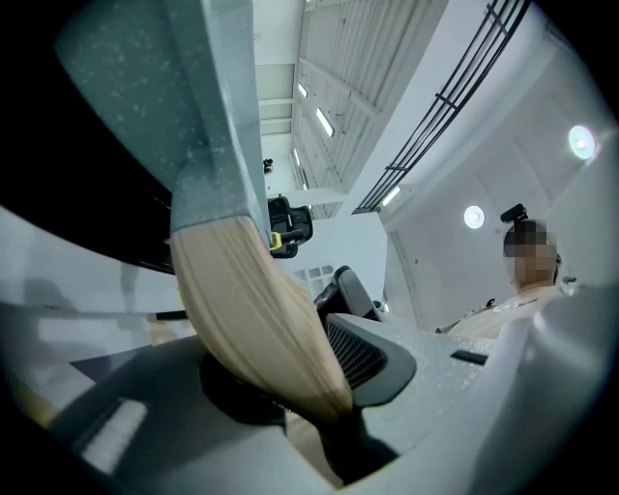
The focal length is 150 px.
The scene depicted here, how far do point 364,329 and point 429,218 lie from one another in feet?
14.458

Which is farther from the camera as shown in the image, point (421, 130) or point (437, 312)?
point (437, 312)

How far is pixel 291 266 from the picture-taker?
8.965ft

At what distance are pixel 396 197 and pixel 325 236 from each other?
7.530 ft

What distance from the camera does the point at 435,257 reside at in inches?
126.55

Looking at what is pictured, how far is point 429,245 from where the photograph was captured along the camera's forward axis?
3318mm

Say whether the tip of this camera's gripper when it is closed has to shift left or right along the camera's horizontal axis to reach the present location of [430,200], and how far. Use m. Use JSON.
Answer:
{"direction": "right", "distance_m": 3.022}

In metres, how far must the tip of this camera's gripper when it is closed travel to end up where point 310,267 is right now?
2.704

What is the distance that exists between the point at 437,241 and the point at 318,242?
10.290 feet

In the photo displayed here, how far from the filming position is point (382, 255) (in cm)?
319.5

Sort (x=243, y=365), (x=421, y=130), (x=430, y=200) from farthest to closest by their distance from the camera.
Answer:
(x=430, y=200), (x=421, y=130), (x=243, y=365)

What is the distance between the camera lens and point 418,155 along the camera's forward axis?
6.570ft

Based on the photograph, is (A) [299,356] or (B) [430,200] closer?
(A) [299,356]

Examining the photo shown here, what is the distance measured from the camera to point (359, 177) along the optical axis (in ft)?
7.393

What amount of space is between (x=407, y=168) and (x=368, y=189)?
35.60 inches

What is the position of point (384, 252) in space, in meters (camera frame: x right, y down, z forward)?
(1.770, 0.173, 3.219)

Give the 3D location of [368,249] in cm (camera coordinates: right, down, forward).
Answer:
(132.9, 9.9, 312.0)

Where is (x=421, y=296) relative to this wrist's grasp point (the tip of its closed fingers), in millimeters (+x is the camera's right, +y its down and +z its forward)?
(3539, 1565, 3726)

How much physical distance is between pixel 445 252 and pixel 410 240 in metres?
1.098

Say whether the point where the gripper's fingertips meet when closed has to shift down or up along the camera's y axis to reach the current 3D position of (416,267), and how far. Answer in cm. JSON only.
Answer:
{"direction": "down", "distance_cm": 62.1}

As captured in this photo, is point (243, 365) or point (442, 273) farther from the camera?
point (442, 273)

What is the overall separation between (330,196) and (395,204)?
6.803ft

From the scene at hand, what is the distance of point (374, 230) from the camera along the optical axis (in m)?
3.237

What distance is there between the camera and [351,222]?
3.154 meters

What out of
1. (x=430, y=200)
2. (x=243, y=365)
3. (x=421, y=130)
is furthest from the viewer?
(x=430, y=200)

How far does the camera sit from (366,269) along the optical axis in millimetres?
3033

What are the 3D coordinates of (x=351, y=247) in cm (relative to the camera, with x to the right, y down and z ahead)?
(89.8, 3.2, 303.8)
